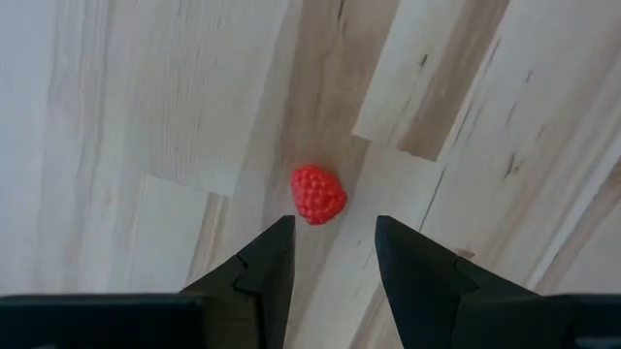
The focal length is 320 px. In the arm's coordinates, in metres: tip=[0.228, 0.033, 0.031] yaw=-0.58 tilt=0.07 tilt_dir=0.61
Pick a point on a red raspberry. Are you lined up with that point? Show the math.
Red raspberry: at (320, 195)
Spot straight below the gripper: (333, 199)
Error right in the picture ≈ -0.005 m
Error up in the picture ≈ 0.002 m
Picture right, in the arm's axes = (cos(yaw), sin(yaw)) = (cos(-0.58), sin(-0.58)) = (0.836, -0.548)
Picture up, in the arm's axes = (-sin(yaw), cos(yaw)) = (0.548, 0.836)
Move = error right · picture right + error up · picture up = -0.005 · (0.836, -0.548) + 0.002 · (0.548, 0.836) = (-0.003, 0.004) m
Target = tip + move = (0.228, 0.033) + (-0.003, 0.004) = (0.225, 0.037) m
Length of the move = √((-0.003)² + 0.004²) = 0.005 m
Lined up (within 0.02 m)? 0.005 < 0.02, so yes
